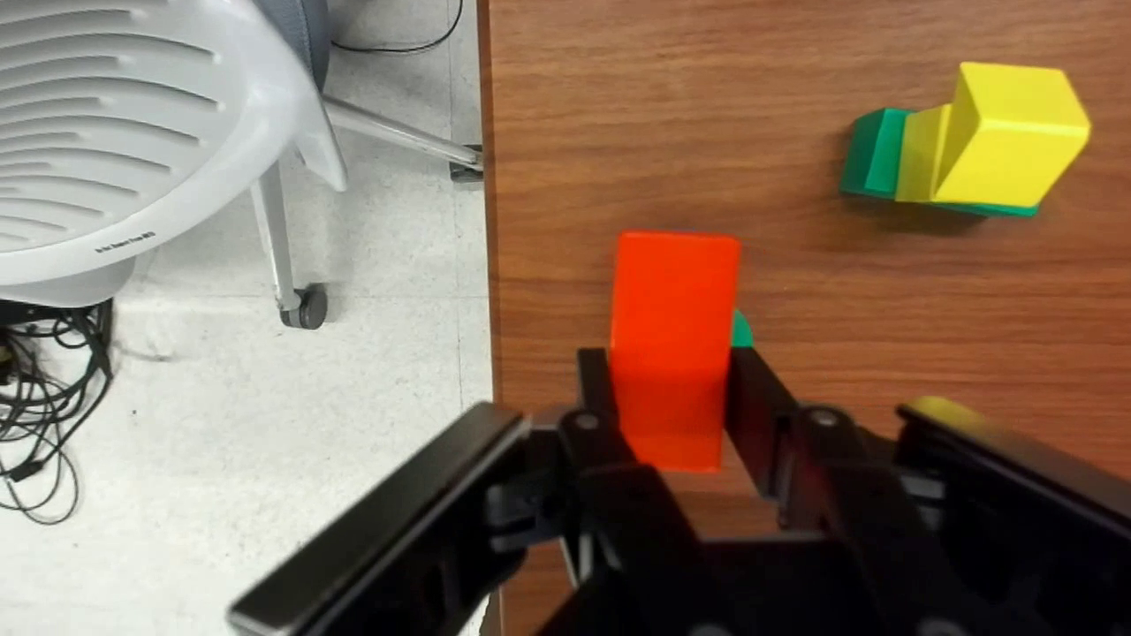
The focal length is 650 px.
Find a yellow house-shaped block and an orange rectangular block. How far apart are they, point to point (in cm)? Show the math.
Yellow house-shaped block: at (1016, 141), depth ~ 17.6 cm
Orange rectangular block: at (677, 299), depth ~ 15.8 cm
Offset in the image plane ~ 10.5 cm
Depth offset = 17.6 - 15.8 = 1.8 cm
Distance = sqrt(offset in the image plane**2 + depth offset**2) = sqrt(10.5**2 + 1.8**2) = 10.7 cm
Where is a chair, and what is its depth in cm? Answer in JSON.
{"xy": [186, 132], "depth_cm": 48.2}
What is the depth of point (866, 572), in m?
0.079
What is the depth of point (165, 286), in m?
1.092
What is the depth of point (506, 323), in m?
0.276
